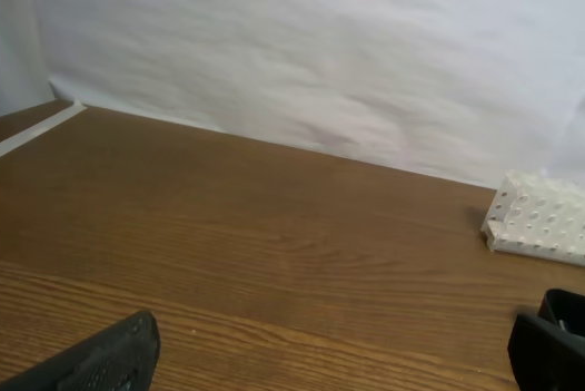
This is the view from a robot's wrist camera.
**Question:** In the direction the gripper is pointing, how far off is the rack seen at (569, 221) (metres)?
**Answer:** 0.328 m in the pointing direction.

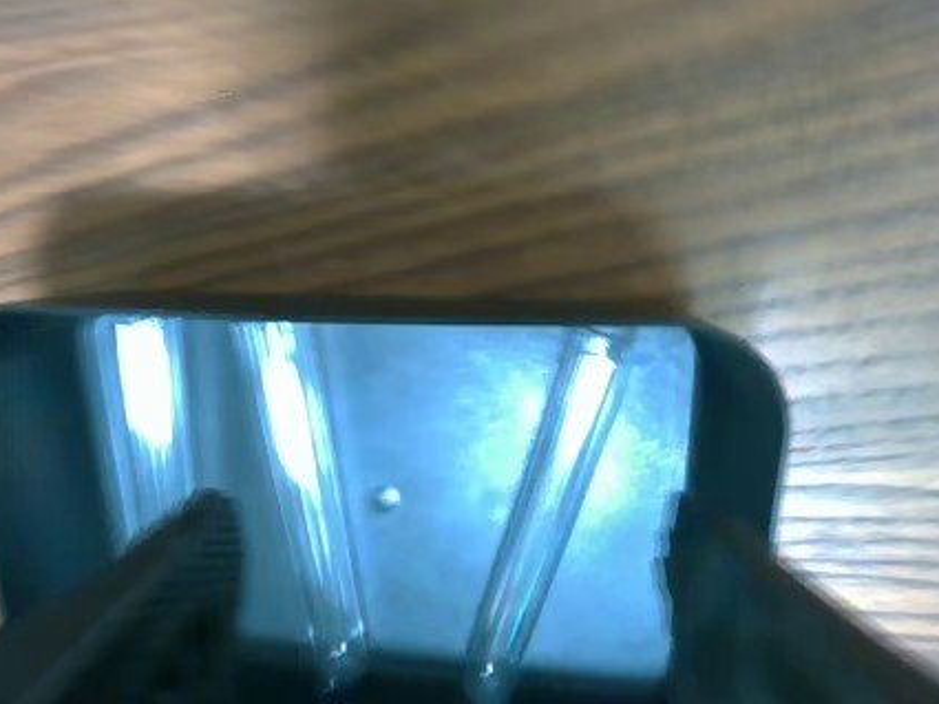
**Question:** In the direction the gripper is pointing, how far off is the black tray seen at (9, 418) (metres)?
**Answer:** 0.071 m in the pointing direction.

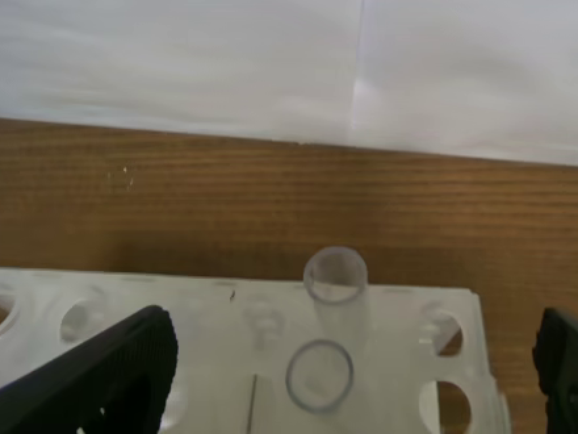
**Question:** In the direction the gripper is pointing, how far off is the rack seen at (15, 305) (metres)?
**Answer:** 0.036 m in the pointing direction.

